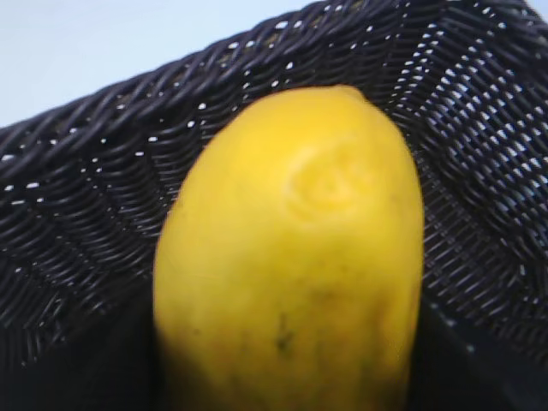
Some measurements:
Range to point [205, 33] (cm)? 25.9 centimeters
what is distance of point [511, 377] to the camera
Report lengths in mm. 76 millimeters
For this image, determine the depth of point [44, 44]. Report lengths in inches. 9.3 inches
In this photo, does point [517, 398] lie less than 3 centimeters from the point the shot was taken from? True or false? False
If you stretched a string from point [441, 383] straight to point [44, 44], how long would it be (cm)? 25.3 centimeters
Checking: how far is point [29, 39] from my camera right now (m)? 0.237 meters
